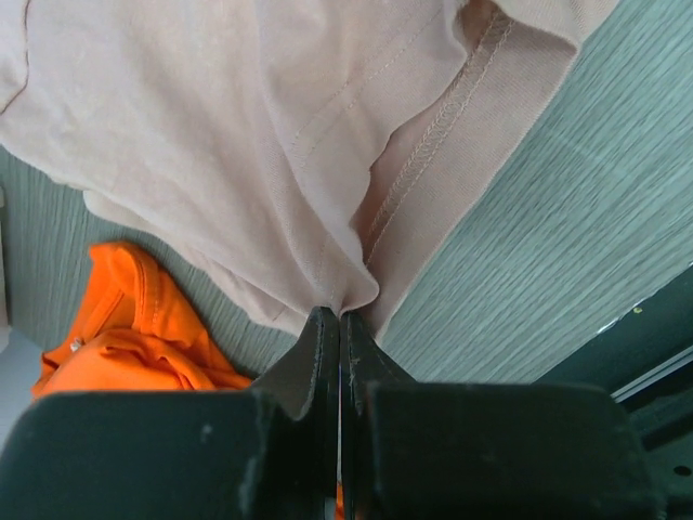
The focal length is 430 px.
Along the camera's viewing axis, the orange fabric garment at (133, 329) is 9.4 inches out.
